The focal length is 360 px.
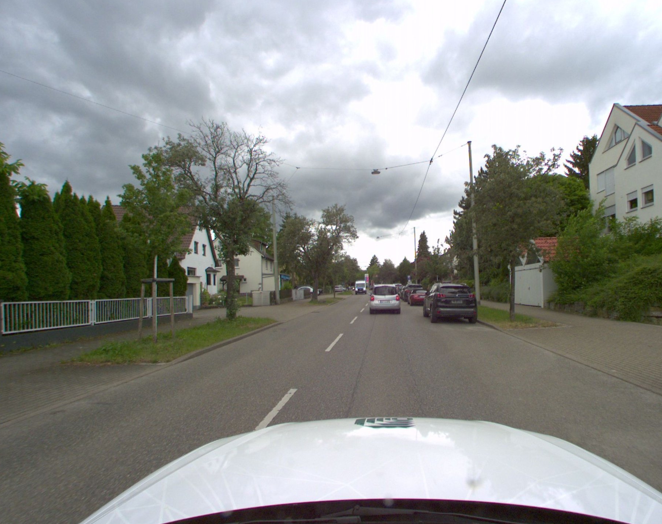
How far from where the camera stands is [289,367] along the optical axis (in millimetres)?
7004

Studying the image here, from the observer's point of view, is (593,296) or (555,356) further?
(593,296)

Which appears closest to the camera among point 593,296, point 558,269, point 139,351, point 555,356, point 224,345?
point 555,356

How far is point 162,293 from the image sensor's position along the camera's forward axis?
52.3 feet

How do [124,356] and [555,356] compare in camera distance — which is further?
[124,356]

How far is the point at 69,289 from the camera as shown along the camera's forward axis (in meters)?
11.6

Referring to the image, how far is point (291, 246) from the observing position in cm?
3116

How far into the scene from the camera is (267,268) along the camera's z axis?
55364 mm

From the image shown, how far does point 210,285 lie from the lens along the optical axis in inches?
1556

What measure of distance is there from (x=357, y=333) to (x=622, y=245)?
14081 mm

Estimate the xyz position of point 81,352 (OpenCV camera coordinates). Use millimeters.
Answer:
(-5606, 2073, 8944)

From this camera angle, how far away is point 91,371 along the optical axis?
7.74m

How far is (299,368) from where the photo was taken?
677 centimetres

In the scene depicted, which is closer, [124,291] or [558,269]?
[124,291]

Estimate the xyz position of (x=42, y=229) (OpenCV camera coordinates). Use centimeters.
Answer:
(-774, -82, 1099)

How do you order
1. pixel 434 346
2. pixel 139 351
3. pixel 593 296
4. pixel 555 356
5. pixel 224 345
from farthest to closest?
1. pixel 593 296
2. pixel 224 345
3. pixel 139 351
4. pixel 434 346
5. pixel 555 356

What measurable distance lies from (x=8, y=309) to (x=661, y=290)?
1921 centimetres

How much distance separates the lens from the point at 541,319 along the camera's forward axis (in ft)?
41.4

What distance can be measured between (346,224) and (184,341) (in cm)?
2500

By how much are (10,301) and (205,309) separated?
20695 mm

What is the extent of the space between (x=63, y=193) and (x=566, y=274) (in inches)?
772

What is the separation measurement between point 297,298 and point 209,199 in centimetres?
2449

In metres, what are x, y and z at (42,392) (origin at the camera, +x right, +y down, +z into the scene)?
(-4.51, 2.07, 6.26)
